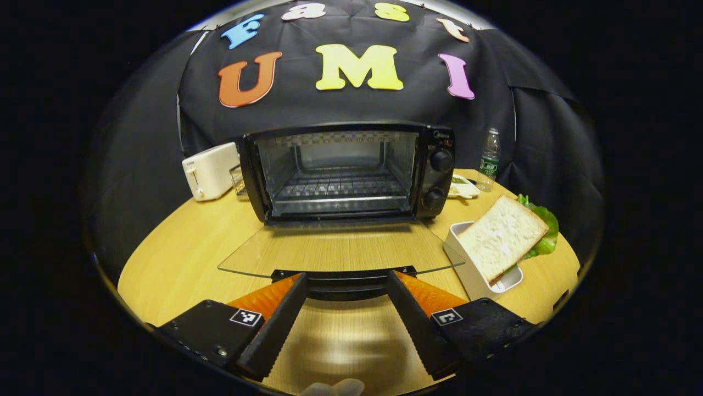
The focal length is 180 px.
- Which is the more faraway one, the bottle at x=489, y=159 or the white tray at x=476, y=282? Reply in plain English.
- For the bottle at x=489, y=159 versus the white tray at x=476, y=282, the deeper object is the bottle.
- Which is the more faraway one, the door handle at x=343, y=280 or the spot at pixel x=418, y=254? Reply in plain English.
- For the door handle at x=343, y=280 versus the spot at pixel x=418, y=254, the deeper object is the spot at pixel x=418, y=254.
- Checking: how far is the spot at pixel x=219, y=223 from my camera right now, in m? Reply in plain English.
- Along the camera's viewing axis, the spot at pixel x=219, y=223 is 0.327 metres out.
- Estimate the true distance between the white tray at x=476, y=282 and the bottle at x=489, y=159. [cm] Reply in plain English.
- The segment joining the white tray at x=476, y=282 and the bottle at x=489, y=159 has a length of 40.4 centimetres.
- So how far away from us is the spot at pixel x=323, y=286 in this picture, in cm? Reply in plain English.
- Relative to the camera, the spot at pixel x=323, y=286 sits at a depth of 14.5 centimetres.
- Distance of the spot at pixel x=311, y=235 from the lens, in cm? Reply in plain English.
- The spot at pixel x=311, y=235 is at a depth of 29.8 centimetres.
